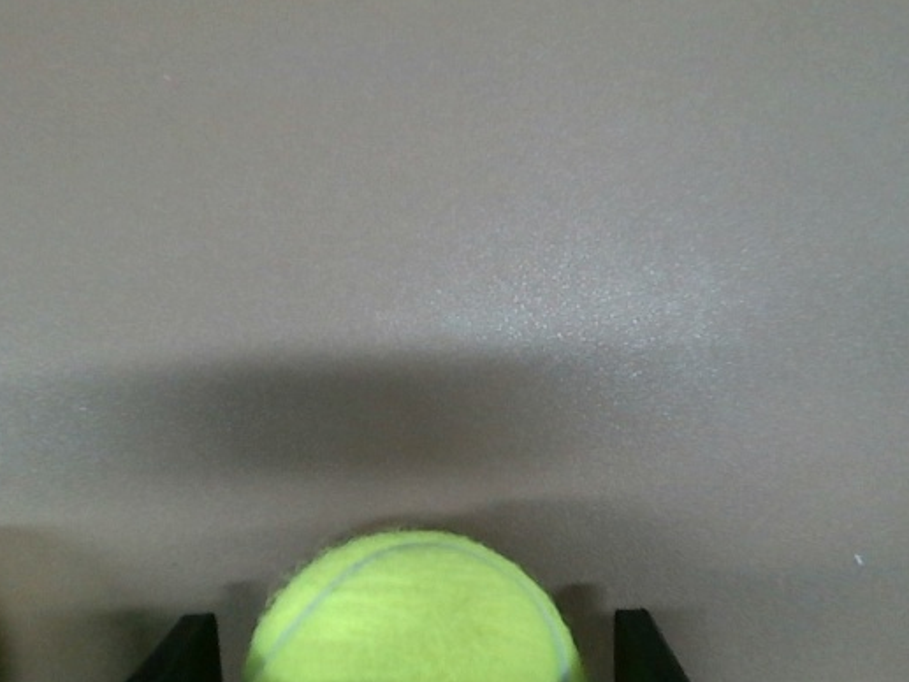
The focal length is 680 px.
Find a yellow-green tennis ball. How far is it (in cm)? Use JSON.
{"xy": [414, 672], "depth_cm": 11.9}
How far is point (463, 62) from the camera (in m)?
0.165
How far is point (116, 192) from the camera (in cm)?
16.8
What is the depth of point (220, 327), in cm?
16.8
